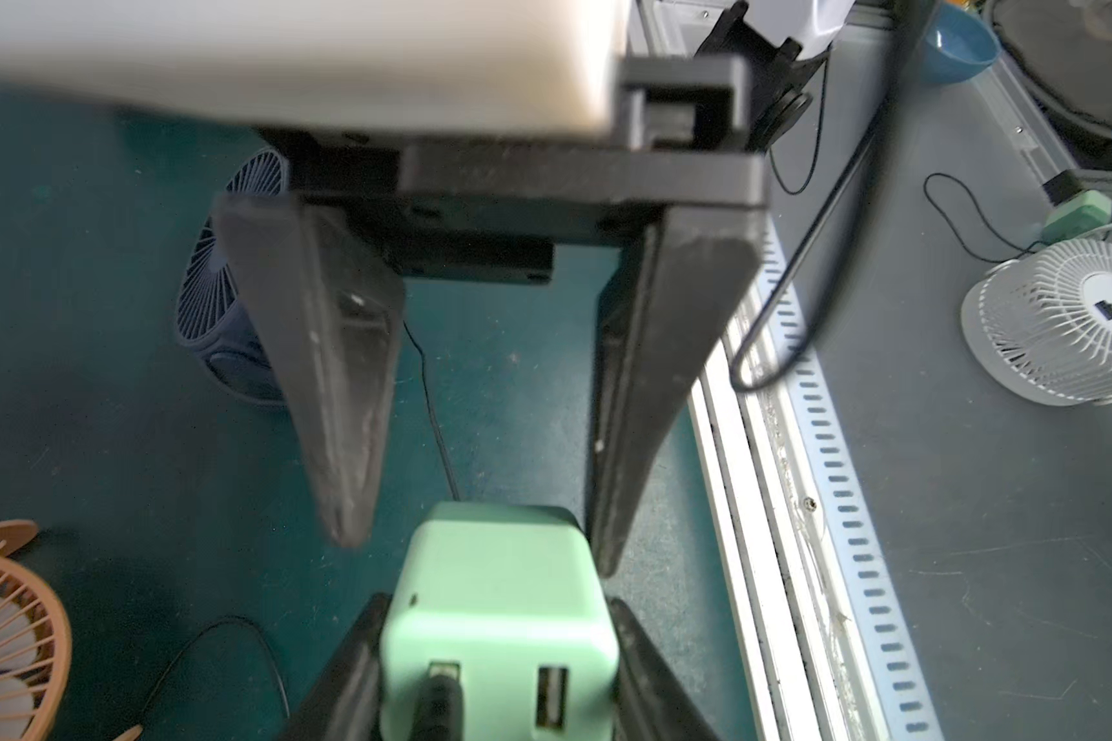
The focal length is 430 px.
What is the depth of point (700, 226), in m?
0.08
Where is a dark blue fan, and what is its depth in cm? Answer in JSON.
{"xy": [216, 332], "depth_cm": 23.9}
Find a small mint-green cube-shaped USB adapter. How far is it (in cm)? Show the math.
Pixel: (500, 614)
Endpoints: (384, 627), (616, 640)
Size in the image = √((616 − 384)² + (640 − 627)²) = 232 px
Physical size ≈ 4.0 cm
Depth = focal length × physical size ÷ size in the image = 430 × 4.0 ÷ 232 = 7.4 cm
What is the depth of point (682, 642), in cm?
29.5
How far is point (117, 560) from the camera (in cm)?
27.0
